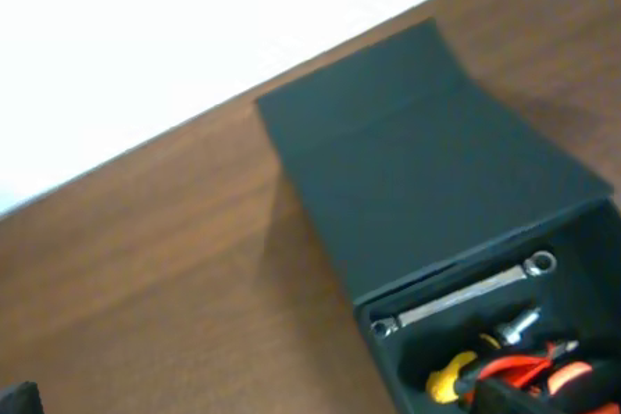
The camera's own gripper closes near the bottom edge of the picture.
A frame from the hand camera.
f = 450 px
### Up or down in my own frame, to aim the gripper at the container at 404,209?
down

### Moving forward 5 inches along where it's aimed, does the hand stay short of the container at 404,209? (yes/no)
yes

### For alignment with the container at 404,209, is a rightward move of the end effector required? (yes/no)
yes

